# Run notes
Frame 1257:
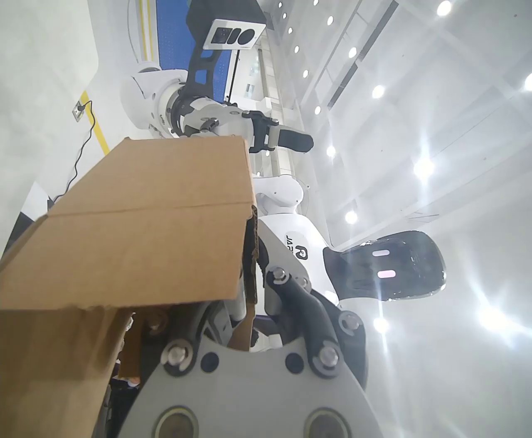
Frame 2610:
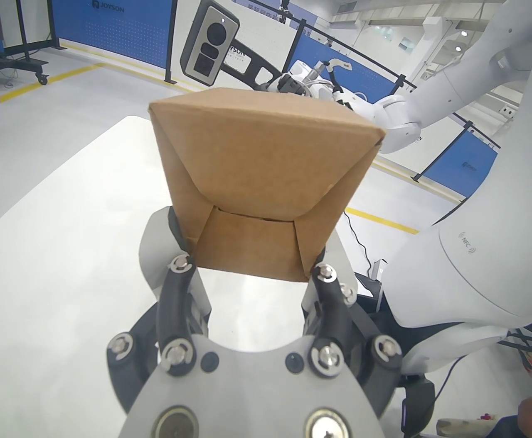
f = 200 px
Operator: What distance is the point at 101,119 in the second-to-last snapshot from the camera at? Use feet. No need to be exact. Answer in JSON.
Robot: {"value_ft": 5}
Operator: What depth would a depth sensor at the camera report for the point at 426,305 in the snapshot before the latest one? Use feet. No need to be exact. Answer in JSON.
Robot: {"value_ft": 10}
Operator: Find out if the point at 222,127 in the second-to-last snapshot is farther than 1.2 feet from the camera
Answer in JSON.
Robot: {"value": false}
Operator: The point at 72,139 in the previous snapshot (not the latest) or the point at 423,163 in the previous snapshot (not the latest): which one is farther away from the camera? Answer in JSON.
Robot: {"value": "point at 423,163 in the previous snapshot (not the latest)"}
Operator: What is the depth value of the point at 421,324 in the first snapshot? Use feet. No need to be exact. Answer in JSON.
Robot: {"value_ft": 10}
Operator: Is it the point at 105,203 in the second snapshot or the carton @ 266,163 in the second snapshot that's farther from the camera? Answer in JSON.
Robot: {"value": "point at 105,203 in the second snapshot"}
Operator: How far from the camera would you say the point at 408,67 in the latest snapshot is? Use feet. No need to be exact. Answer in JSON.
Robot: {"value_ft": 11}
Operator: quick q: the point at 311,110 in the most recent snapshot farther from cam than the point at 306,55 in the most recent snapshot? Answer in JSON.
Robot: {"value": false}
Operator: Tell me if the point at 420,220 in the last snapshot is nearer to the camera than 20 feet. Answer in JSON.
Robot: {"value": true}
